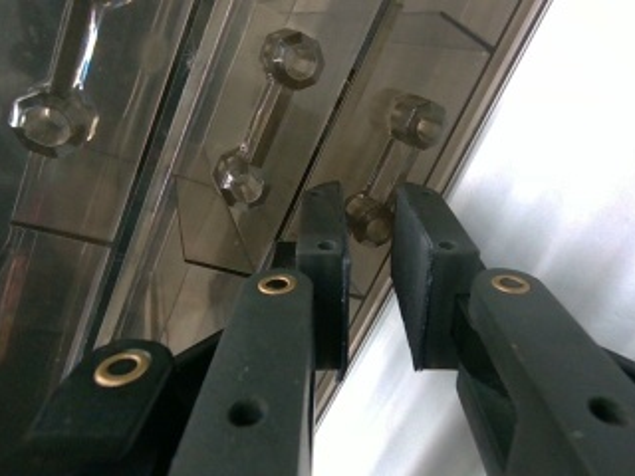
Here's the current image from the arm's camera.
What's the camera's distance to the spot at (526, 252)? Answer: 9.2 centimetres
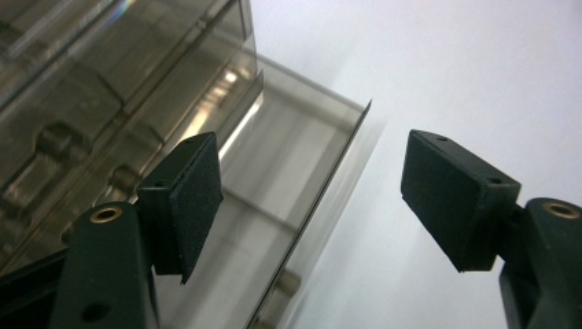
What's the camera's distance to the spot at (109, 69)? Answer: 9.7 centimetres
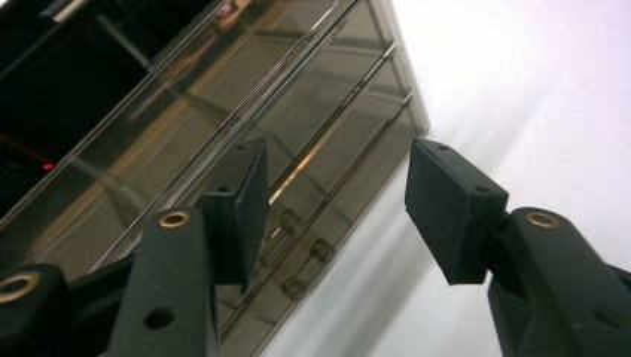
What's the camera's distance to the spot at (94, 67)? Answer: 105.3 centimetres
